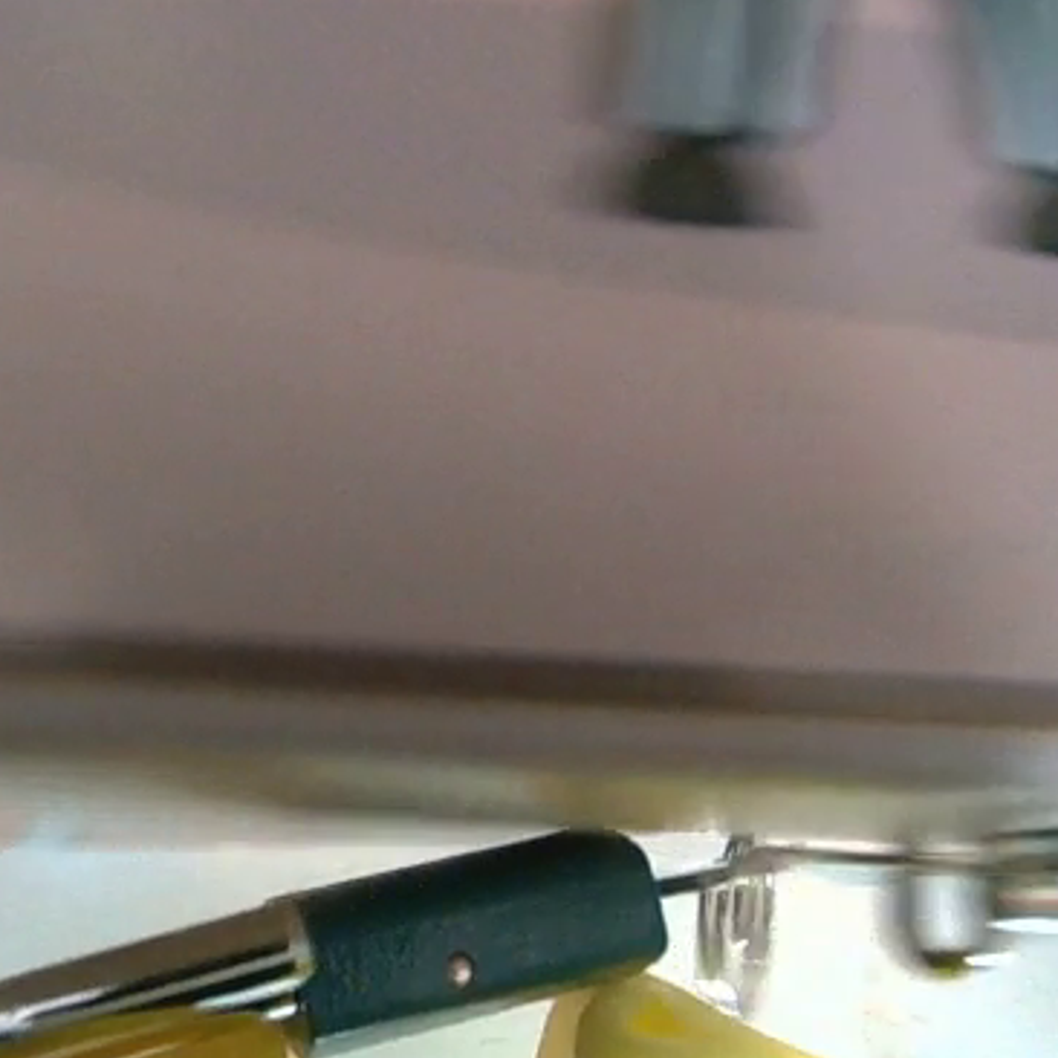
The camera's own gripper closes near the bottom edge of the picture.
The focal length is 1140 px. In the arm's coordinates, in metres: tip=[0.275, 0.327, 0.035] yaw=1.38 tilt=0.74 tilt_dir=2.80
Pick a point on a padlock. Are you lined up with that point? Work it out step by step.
Padlock: at (478, 940)
Going straight down, the gripper lands at: (430, 1027)
Offset right in the picture ≈ 0.001 m
Offset up in the picture ≈ 0.007 m
Picture right, in the arm's axes = (cos(yaw), sin(yaw)) = (cos(1.38), sin(1.38)) = (0.190, 0.982)
Picture up, in the arm's axes = (-sin(yaw), cos(yaw)) = (-0.982, 0.190)
Move = offset right × picture right + offset up × picture up = 0.001 × (0.190, 0.982) + 0.007 × (-0.982, 0.190) = (-0.007, 0.002) m
New position = tip + move = (0.275, 0.327) + (-0.007, 0.002) = (0.268, 0.329) m
Distance to move = √((-0.007)² + 0.002²) = 0.007 m
Lined up (within 0.02 m)? 0.007 < 0.02, so yes
